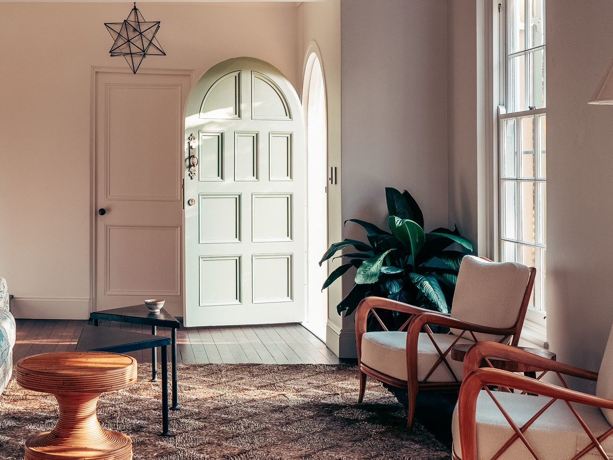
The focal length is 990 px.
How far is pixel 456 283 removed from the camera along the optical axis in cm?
576

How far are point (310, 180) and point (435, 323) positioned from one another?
3540 mm

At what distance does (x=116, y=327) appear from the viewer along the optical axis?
677 cm

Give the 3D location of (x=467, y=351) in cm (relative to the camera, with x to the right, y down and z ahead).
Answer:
(67, 52, 449)

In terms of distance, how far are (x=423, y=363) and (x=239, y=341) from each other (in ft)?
8.50

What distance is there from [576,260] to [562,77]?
0.86 m

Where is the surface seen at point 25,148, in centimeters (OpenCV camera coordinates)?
(-237, -68, 811)

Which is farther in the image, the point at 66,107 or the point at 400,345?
the point at 66,107

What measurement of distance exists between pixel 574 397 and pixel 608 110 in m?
1.48

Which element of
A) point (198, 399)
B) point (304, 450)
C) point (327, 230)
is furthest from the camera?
point (327, 230)

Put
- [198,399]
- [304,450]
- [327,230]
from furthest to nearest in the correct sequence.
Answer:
1. [327,230]
2. [198,399]
3. [304,450]

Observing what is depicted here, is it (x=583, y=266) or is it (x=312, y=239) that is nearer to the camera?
(x=583, y=266)

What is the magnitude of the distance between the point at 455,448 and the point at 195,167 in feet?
14.2

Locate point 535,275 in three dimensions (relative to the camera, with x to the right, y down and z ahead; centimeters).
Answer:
(111, 22, 527)

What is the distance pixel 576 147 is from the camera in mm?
4845

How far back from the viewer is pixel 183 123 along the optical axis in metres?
8.07

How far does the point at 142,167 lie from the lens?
27.4 ft

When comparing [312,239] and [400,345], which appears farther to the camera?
[312,239]

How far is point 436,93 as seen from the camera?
265 inches

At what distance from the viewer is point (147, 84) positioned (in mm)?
8283

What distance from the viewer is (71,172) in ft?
26.9

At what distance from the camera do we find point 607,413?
3.87 meters

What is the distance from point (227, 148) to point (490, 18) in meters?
2.51
